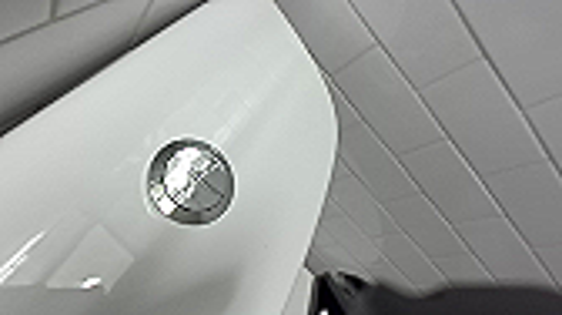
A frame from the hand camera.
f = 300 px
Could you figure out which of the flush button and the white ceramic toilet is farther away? I think the white ceramic toilet.
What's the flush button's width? Just about 2.3 inches.
